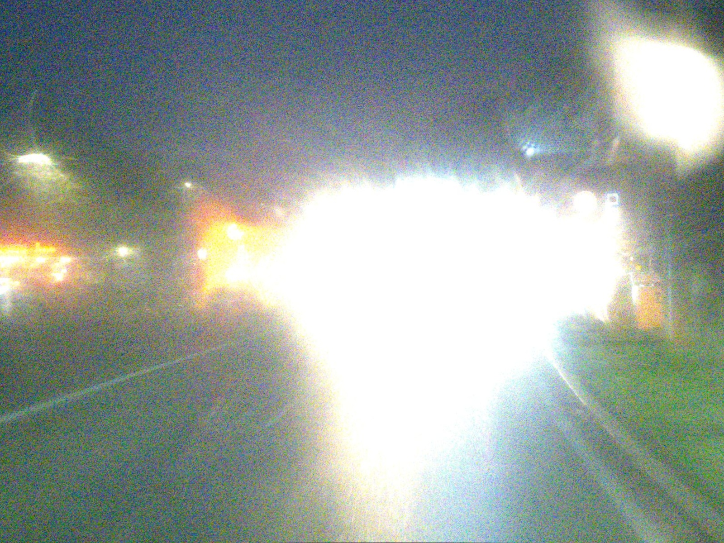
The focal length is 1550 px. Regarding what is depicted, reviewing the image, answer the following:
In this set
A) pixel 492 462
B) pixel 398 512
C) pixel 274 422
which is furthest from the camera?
pixel 274 422

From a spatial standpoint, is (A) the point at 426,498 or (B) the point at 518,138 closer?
(A) the point at 426,498

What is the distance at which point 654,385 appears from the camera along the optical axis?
14.9 meters

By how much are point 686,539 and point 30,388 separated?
30.0 ft

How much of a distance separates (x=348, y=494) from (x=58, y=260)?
19380 millimetres

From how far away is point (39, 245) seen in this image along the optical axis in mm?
27853

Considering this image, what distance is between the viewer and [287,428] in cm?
1253

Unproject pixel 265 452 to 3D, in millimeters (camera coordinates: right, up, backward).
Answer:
(-693, -1288, -11132)

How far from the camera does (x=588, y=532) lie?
8408 millimetres

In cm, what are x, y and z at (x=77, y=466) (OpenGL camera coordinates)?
(-191, -130, -1046)

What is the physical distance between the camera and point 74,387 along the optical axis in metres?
15.7

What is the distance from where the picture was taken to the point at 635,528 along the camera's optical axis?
335 inches

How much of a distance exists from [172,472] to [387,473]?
142 centimetres

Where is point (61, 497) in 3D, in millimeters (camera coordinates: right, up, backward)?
(-1772, -1325, -9172)

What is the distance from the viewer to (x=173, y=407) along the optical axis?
13902 mm

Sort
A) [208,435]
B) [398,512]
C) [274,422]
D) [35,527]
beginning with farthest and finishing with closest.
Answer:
[274,422], [208,435], [398,512], [35,527]

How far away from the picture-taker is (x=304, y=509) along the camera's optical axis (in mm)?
8937

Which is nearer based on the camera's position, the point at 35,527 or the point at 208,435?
the point at 35,527

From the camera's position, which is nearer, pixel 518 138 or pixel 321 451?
pixel 321 451

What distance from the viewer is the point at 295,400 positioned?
49.2 ft

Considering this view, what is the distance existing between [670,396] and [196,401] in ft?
14.3

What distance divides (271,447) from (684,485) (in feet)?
10.8

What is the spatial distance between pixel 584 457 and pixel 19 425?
4.59m
